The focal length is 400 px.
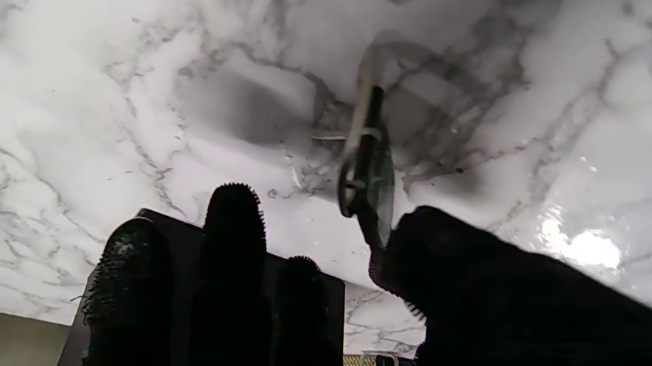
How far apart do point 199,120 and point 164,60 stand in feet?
0.089

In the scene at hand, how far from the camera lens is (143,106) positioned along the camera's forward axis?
0.149 m

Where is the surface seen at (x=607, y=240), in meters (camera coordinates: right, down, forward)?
(0.144, 0.030, 0.210)

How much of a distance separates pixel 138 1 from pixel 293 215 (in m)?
0.120

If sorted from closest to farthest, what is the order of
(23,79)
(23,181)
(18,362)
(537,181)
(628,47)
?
(628,47) < (23,79) < (537,181) < (23,181) < (18,362)

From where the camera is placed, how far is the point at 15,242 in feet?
0.848

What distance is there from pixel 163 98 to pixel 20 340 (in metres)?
0.578

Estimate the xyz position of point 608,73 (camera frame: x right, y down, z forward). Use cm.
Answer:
(8.4, -3.3, 12.7)

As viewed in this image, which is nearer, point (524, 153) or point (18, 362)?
point (524, 153)

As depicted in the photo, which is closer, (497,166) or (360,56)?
(360,56)

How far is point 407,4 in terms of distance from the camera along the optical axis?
113 mm

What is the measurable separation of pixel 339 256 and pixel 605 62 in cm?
16.3

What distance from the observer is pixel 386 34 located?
0.395 feet

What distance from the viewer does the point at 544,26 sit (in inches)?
4.58

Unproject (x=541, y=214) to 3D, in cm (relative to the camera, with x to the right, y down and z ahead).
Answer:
(10.1, 1.5, 19.3)

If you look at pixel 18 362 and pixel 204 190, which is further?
pixel 18 362

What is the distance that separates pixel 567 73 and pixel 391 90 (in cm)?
5.2

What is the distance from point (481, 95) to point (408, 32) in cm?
3.6

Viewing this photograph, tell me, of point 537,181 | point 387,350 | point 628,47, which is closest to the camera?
point 628,47

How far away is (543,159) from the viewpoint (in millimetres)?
161

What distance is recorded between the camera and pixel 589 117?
14.2 cm

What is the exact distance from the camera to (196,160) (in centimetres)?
17.4

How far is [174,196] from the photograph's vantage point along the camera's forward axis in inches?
7.82
